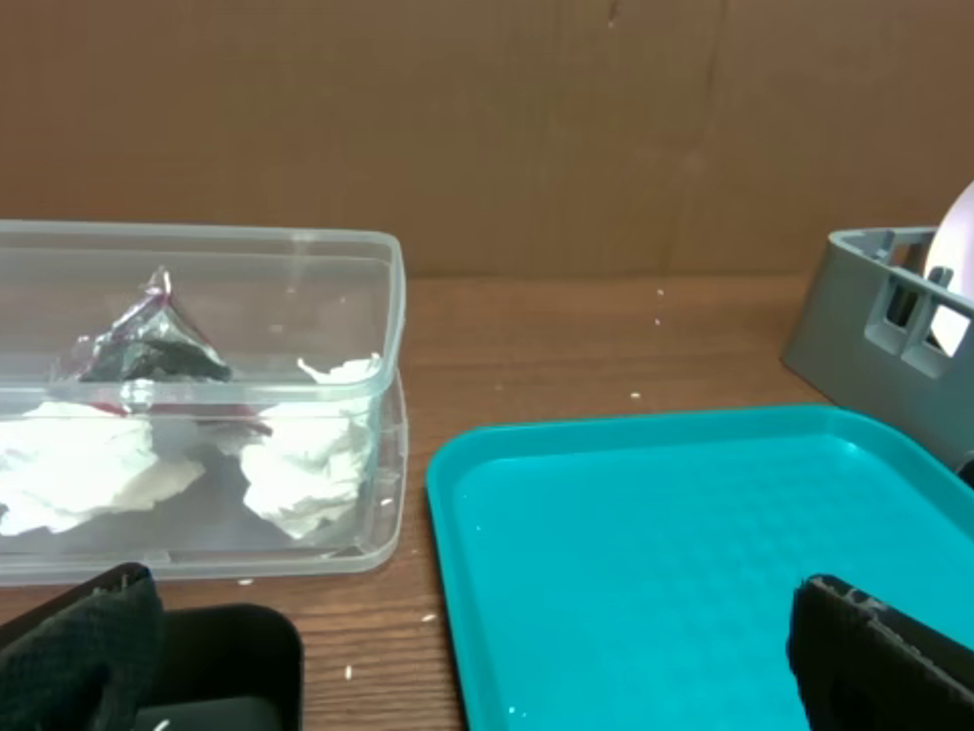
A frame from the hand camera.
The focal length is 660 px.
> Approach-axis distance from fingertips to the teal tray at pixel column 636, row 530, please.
That'd be 0.199 meters.
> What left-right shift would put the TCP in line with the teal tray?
Close to 0.082 meters to the right.
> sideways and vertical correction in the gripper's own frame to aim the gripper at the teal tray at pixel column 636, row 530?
Move the gripper 0.082 meters to the right and 0.154 meters down.
